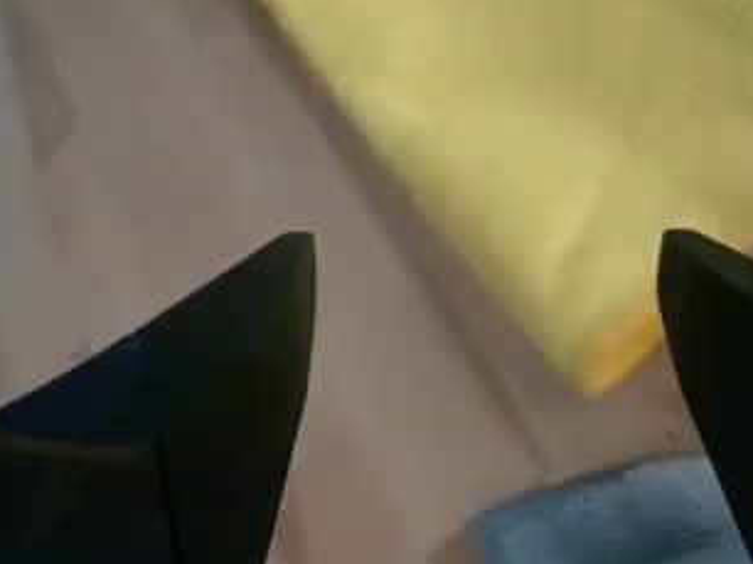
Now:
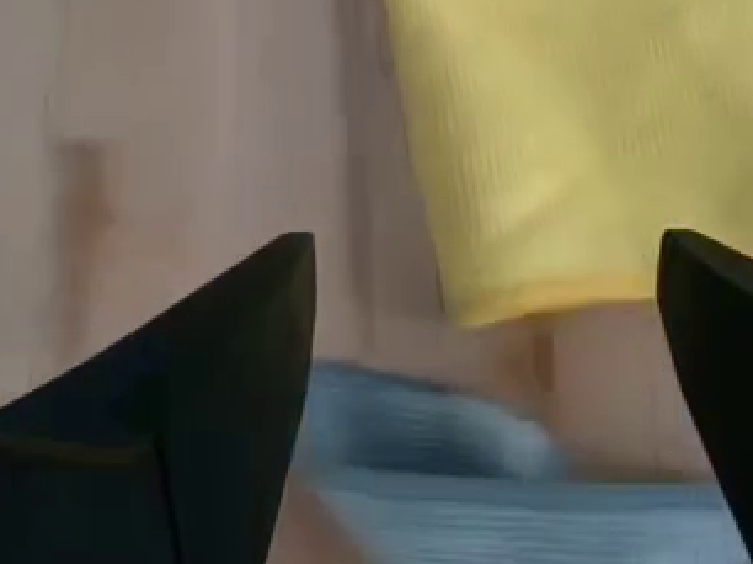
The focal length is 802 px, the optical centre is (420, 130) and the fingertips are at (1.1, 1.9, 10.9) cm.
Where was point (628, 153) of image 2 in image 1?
[643, 123]
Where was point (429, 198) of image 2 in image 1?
[485, 285]
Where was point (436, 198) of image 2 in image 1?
[491, 274]
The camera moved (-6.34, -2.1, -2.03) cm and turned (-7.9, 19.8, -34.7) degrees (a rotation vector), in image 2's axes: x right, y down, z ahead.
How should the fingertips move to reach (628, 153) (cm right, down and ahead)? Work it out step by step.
In image 1: (643, 123)
Lens distortion: small
Corrected for the turn = (643, 123) rotated by (7.9, -19.8, 34.7) degrees = (374, 63)
Disparity in x = 374 − 628 = -254 px
Pixels from centre = 374 − 420 = -46 px
Depth = (focal length × move right − pixels from centre × move ahead) / disparity = (802 × (-6.34) − (-46) × (-2.03)) / (-254) = (-5084.68 − 93.38) / (-254) = -5178.06 / (-254) = 20.4 cm
Right of the camera = (x − centre x) × depth / focal length = (628 − 420) × 20.4 / 802 = 5.3 cm
Down from the camera = (y − centre y) × depth / focal length = (153 − 130) × 20.4 / 802 = 0.6 cm
From the fingertips = (right, down, depth) − fingertips = (5.3, 0.6, 20.4) − (1.1, 1.9, 10.9) = (4.2, -1.3, 9.5) cm
Would closing now pinch that exact spot? no
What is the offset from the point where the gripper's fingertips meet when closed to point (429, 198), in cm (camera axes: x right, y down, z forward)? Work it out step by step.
In image 1: (485, 285)
Lens distortion: small
Corrected for the turn = (485, 285) rotated by (7.9, -19.8, 34.7) degrees = (149, 108)
Disparity in x = 149 − 429 = -280 px
Pixels from centre = 149 − 420 = -271 px
Depth = (focal length × move right − pixels from centre × move ahead) / disparity = (802 × (-6.34) − (-271) × (-2.03)) / (-280) = (-5084.68 − 550.13) / (-280) = -5634.81 / (-280) = 20.1 cm
Right of the camera = (x − centre x) × depth / focal length = (429 − 420) × 20.1 / 802 = 0.2 cm
Down from the camera = (y − centre y) × depth / focal length = (198 − 130) × 20.1 / 802 = 1.7 cm
From the fingertips = (right, down, depth) − fingertips = (0.2, 1.7, 20.1) − (1.1, 1.9, 10.9) = (-0.9, -0.2, 9.2) cm
Would closing now pinch that exact spot? no
